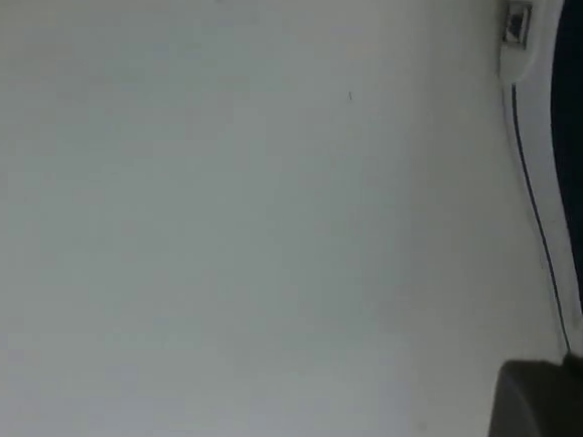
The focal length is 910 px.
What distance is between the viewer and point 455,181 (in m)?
0.34

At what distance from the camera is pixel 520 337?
358mm

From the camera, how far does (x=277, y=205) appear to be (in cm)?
32.3

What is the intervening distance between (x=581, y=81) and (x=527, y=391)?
0.798ft

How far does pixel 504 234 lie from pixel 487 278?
1.8cm

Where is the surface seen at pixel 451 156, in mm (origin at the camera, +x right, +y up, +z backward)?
(58, 23, -338)

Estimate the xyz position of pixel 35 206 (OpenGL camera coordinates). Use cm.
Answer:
(-8.4, 0.4, -29.3)

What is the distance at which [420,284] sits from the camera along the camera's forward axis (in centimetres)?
34.6

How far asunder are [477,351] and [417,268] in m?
0.04

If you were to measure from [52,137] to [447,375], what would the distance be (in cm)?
17.3

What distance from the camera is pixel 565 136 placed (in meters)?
0.34

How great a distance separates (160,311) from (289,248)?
52mm

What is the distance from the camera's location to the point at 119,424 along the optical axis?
319 mm

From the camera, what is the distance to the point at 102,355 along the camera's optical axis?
1.020ft

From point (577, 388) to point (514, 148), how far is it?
243mm

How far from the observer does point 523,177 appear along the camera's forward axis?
34.8 centimetres

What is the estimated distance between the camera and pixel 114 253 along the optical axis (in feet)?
0.99

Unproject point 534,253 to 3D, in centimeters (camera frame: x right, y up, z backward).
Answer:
(9.1, -1.3, -35.5)
